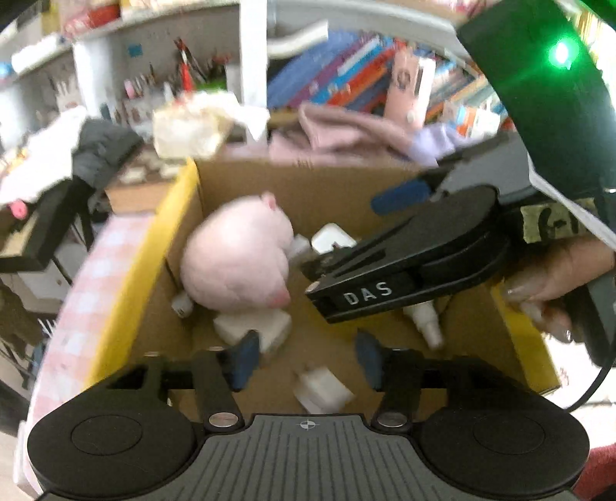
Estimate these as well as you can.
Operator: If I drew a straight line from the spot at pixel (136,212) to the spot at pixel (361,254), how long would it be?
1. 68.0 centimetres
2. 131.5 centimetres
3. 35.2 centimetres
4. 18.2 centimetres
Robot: 3.
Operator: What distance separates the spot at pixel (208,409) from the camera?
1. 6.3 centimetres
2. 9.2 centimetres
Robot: 1.
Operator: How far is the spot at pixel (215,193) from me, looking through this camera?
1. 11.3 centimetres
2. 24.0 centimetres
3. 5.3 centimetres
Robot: 2.
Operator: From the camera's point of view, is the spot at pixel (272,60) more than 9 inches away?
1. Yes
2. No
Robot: 1.
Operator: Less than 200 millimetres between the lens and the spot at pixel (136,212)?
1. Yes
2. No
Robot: 2.
